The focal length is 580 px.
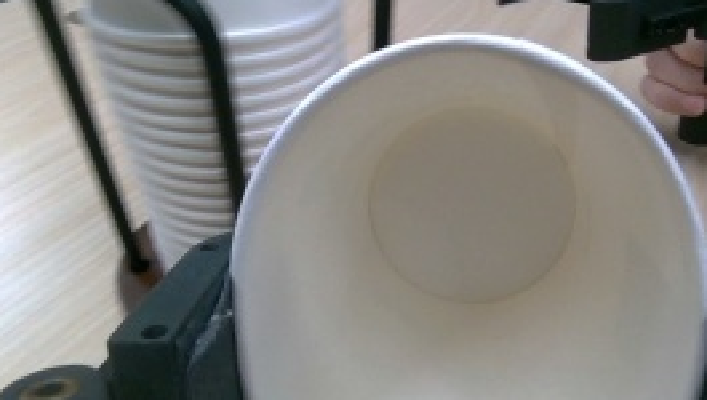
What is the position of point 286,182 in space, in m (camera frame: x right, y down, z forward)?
(-0.010, -0.002, 0.085)

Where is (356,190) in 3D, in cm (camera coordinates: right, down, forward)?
(0.1, -0.2, 10.6)

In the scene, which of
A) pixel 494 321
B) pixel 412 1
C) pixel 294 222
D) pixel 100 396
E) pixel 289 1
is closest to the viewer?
pixel 100 396

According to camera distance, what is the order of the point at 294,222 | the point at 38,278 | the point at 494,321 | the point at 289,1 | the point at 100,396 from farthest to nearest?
1. the point at 38,278
2. the point at 289,1
3. the point at 494,321
4. the point at 294,222
5. the point at 100,396

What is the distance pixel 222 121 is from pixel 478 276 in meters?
0.072

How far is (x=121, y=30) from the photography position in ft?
0.489

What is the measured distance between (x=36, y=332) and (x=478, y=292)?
170 millimetres

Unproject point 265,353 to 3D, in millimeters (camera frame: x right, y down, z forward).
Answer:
(-13, 23, 85)

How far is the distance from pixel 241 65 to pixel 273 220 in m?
0.075

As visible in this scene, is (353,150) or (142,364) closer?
(142,364)

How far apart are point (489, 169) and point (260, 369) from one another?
5.3 centimetres

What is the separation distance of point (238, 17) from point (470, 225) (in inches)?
3.06

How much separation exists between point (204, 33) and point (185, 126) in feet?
0.115

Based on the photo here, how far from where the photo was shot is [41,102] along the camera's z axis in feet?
1.164

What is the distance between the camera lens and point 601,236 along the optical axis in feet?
0.311

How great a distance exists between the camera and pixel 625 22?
0.669ft

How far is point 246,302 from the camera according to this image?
83mm

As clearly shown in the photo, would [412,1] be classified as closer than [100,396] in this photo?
No

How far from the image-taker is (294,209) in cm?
9.0

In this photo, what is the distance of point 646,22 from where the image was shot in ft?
0.670

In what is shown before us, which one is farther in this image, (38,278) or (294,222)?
(38,278)

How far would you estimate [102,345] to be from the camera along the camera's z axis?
0.678ft

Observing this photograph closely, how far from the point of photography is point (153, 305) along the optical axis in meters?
0.075
